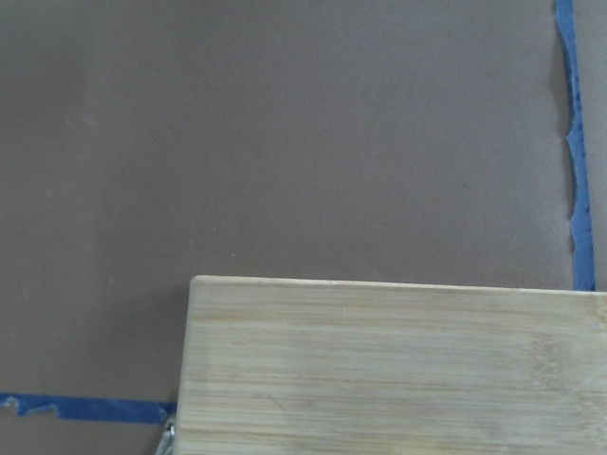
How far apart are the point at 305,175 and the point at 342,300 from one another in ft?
0.227

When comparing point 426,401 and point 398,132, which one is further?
point 398,132

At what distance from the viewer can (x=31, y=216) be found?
22.7 centimetres

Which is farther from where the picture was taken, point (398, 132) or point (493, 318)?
point (398, 132)

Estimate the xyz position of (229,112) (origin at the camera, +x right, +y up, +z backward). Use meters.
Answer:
(-0.041, 0.061, -0.236)

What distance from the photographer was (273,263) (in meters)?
0.220

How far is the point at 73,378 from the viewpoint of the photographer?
21.1cm

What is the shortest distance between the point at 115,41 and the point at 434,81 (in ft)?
0.587

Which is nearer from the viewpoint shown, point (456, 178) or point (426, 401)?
point (426, 401)

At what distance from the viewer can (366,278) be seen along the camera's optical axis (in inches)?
8.56

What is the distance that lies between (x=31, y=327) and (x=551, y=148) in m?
0.279

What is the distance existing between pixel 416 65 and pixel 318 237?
0.109m

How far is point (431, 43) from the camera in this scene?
0.242m

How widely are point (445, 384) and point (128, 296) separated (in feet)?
0.508

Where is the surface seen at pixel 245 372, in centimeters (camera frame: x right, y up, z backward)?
(-2.6, -6.4, -19.2)

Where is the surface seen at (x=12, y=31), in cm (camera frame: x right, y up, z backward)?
(-16.7, 11.1, -24.9)

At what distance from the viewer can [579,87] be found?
9.25 inches

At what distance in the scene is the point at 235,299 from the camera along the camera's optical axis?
7.81 inches

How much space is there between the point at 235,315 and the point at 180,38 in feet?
0.518

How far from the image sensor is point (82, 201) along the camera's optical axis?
0.228m

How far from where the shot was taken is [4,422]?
20.8 cm
